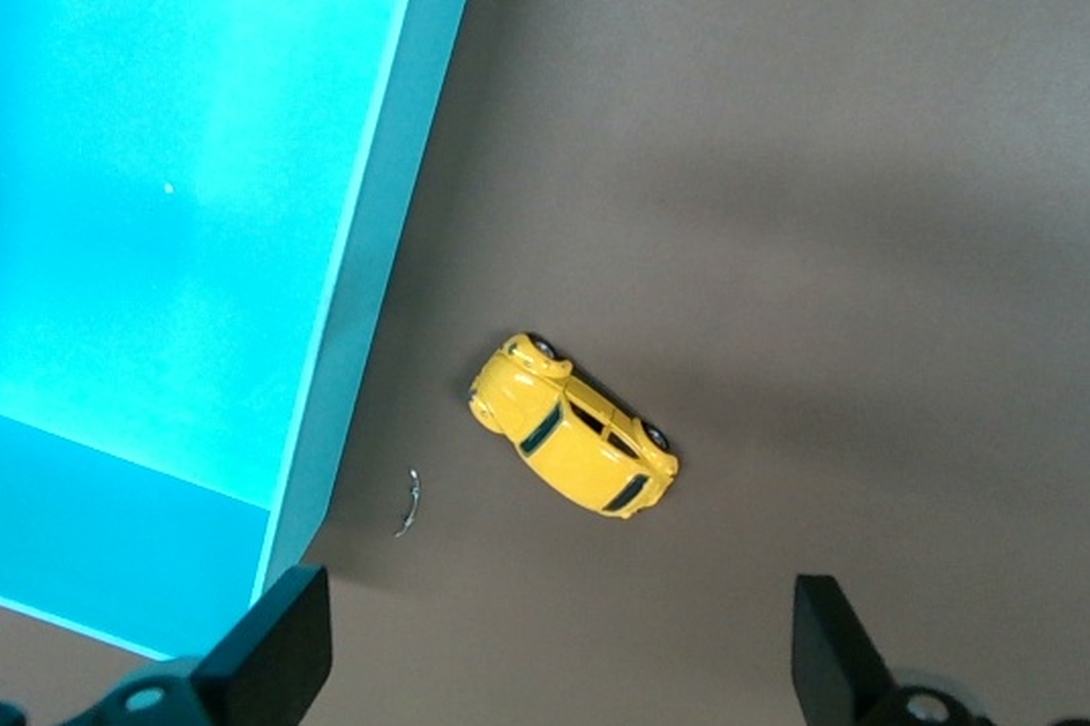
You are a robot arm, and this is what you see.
Edge to edge, the car @ [580, 442] spans 4.8 cm.
At its longest, the car @ [580, 442] measures roughly 10.3 cm.
